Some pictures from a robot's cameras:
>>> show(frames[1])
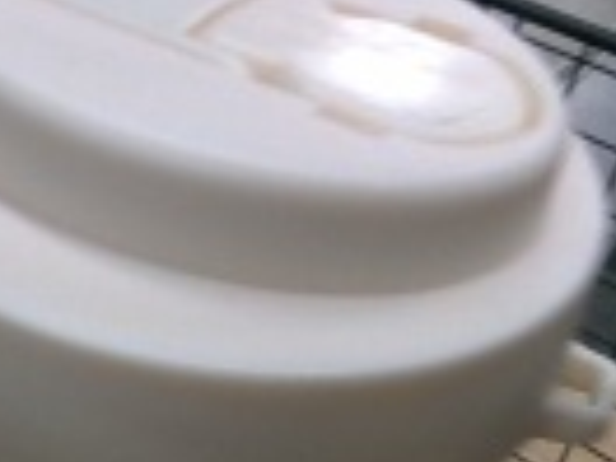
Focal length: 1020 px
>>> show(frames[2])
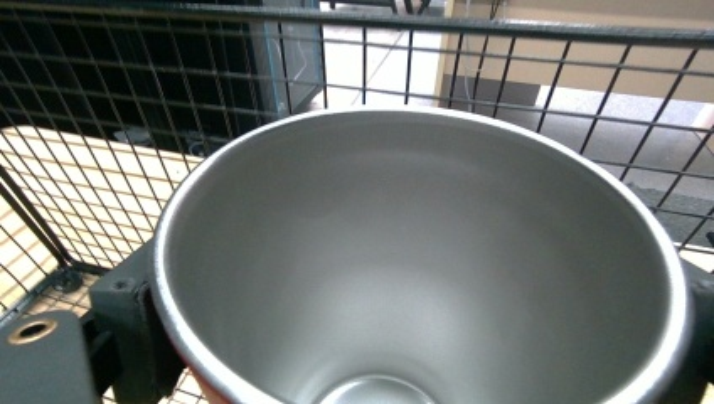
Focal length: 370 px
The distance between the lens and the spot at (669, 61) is 1125 mm.
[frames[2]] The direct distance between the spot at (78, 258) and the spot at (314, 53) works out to 1695 mm.
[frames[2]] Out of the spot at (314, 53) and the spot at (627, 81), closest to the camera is the spot at (627, 81).
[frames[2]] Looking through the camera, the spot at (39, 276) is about 239 mm away.
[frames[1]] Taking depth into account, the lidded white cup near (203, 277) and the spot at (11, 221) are 18 mm apart.
